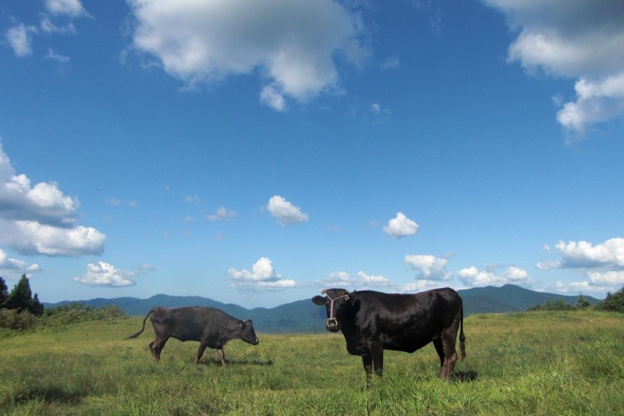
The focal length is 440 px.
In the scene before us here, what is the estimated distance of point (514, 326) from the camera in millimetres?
25406

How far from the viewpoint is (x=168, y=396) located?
729 cm

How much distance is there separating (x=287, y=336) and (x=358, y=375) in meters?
17.6

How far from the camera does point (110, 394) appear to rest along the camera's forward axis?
26.8ft

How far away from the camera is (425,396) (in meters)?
6.93

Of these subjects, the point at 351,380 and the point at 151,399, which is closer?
the point at 151,399

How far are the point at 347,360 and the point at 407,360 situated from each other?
7.91 ft

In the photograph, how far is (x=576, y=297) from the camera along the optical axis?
55.9m

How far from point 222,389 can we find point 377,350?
3.56 meters

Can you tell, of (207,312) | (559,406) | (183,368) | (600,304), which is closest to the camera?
(559,406)

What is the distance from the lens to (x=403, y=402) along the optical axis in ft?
21.8

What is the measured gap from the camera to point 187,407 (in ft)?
21.7

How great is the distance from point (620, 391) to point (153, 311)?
1448 centimetres

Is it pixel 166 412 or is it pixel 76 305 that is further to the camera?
pixel 76 305

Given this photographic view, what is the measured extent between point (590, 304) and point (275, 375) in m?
57.4

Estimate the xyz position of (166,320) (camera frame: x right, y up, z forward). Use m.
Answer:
(-5.28, -4.08, 15.87)

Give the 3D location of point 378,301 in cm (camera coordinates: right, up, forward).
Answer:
(158, -222, 1038)

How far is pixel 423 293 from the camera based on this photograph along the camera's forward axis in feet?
34.9

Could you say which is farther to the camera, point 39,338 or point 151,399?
point 39,338

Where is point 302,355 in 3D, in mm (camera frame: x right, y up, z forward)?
(-385, -5827, 17281)

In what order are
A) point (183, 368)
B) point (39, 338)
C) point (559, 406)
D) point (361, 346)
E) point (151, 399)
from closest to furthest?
point (559, 406), point (151, 399), point (361, 346), point (183, 368), point (39, 338)

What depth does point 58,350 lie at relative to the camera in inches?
804

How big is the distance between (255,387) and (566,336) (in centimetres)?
1326
